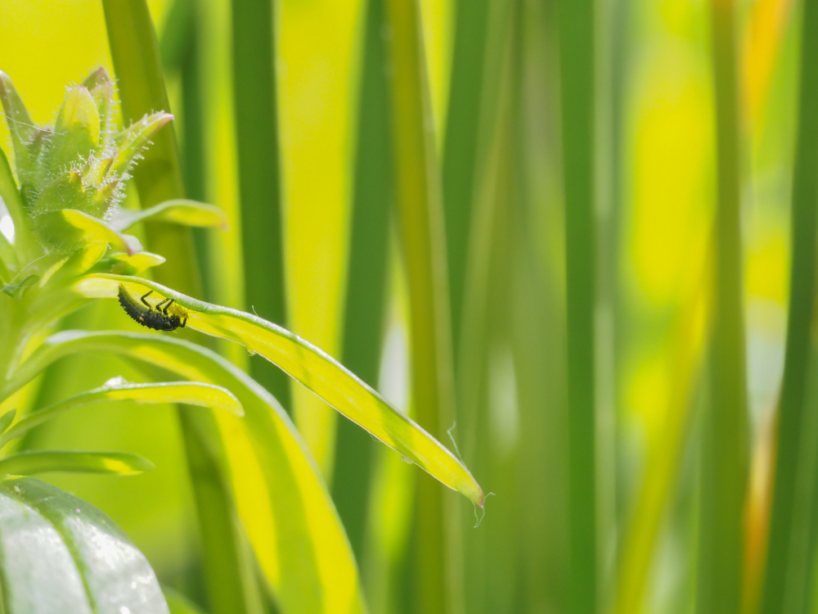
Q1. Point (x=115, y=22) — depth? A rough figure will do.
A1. Approximately 11 centimeters.

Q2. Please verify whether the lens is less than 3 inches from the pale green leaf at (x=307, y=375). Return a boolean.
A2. false

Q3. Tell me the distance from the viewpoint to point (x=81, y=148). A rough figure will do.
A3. 9 centimeters or so.

